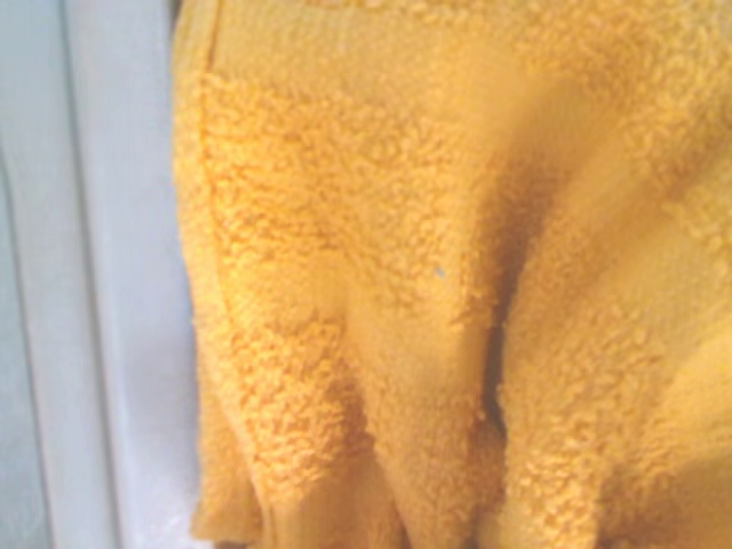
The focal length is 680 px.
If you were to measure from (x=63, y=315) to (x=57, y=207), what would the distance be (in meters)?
0.024

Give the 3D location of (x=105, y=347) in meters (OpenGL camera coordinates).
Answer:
(-0.059, -0.015, -0.151)

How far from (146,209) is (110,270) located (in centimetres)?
1.6

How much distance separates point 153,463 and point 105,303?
39 millimetres

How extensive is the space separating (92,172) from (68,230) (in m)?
0.014

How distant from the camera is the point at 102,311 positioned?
14.9 centimetres

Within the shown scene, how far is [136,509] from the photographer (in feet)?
0.528

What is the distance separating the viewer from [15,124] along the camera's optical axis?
138mm

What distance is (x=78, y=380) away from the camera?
0.154m

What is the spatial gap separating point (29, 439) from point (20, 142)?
0.221 feet

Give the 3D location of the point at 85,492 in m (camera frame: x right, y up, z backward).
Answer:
(-0.067, -0.050, -0.161)

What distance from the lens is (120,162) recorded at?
5.47 inches

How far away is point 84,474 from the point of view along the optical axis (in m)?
0.160

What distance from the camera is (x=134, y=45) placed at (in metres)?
0.133

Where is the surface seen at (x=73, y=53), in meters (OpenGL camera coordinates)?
(-0.058, 0.044, -0.134)

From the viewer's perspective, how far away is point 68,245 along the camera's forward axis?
14.5 centimetres

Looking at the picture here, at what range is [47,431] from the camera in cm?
15.8

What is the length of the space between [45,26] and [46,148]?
2.3 cm
